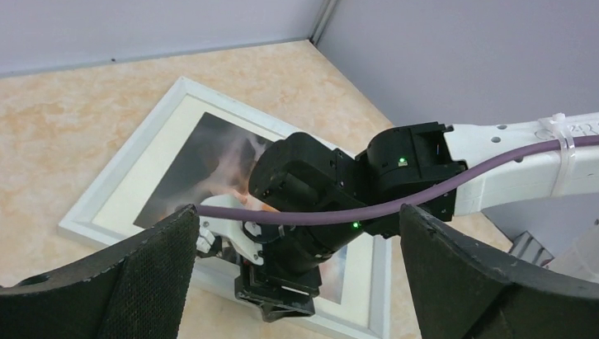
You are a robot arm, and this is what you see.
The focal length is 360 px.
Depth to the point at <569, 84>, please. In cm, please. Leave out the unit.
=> 65.5
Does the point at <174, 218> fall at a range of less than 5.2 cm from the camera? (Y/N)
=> N
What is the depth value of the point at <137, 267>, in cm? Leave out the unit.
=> 9.0
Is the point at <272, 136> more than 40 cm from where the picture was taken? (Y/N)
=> Y
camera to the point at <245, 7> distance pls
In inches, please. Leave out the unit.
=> 30.7
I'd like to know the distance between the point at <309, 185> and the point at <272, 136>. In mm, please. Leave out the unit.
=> 395
